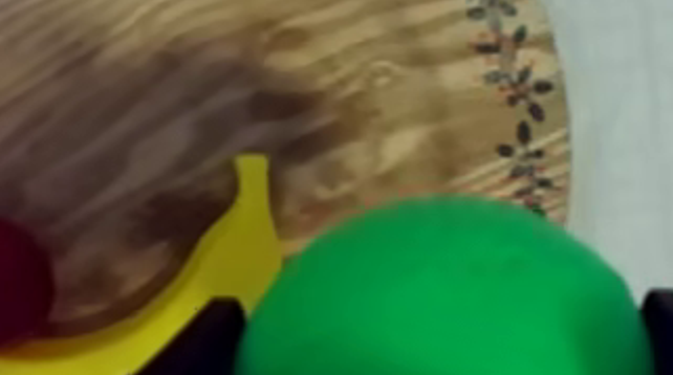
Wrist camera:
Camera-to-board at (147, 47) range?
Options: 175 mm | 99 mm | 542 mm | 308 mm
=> 308 mm
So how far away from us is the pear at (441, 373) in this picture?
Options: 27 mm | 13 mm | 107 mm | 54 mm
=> 107 mm
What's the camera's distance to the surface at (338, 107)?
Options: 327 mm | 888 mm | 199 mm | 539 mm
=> 327 mm
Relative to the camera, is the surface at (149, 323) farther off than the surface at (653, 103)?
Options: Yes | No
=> No
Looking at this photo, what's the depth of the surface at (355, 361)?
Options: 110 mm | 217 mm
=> 110 mm
